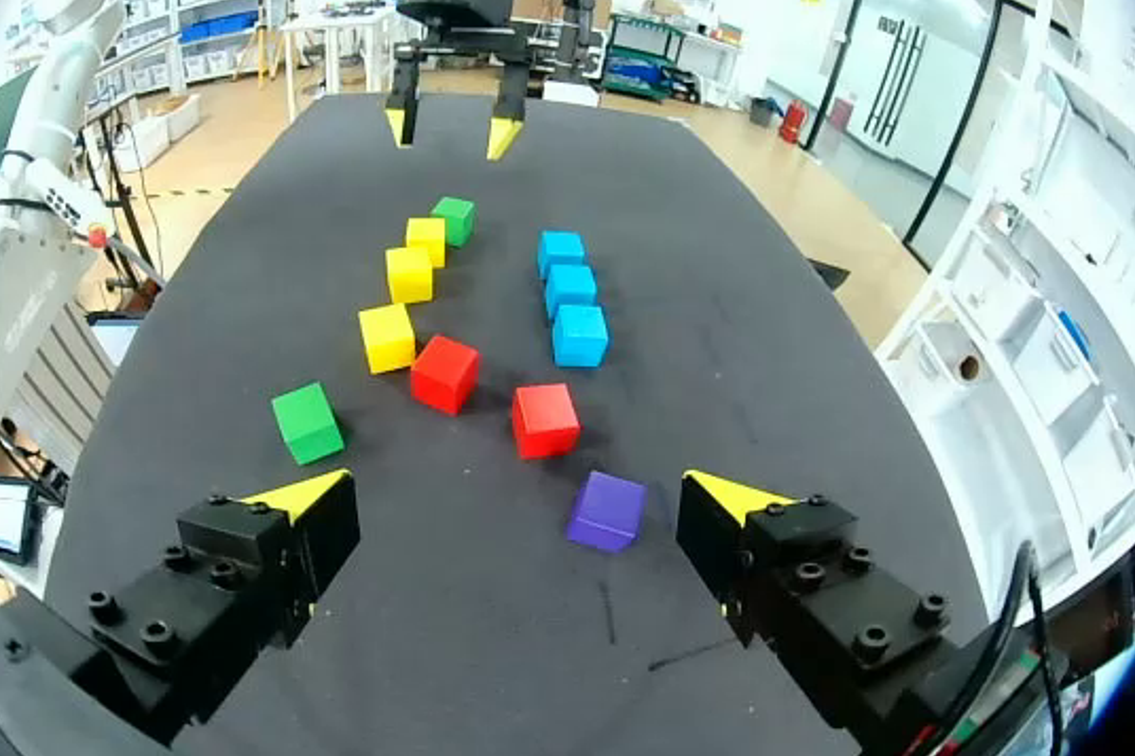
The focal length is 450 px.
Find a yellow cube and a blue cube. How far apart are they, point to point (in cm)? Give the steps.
Yellow cube: pixel (386, 327), depth ≈ 26.5 cm
Blue cube: pixel (579, 325), depth ≈ 29.1 cm
Difference in the image plane ≈ 12.0 cm
Depth difference = 29.1 - 26.5 = 2.6 cm
Distance = sqrt(difference in the image plane^2 + depth difference^2) = sqrt(12.0^2 + 2.6^2) = 12.3 cm
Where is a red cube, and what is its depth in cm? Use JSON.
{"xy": [547, 426], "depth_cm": 23.2}
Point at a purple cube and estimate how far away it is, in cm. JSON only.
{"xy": [608, 511], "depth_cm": 20.0}
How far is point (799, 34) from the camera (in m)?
3.43
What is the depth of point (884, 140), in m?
2.81
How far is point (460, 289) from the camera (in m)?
0.34
